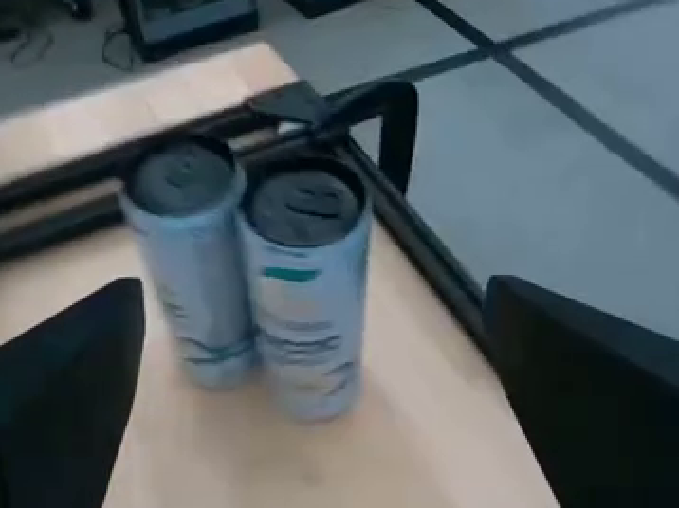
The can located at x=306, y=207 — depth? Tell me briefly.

From the viewpoint of this photo, the can located at x=306, y=207 is 26 centimeters away.

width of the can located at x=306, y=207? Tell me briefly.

The can located at x=306, y=207 is roughly 5 centimeters across.

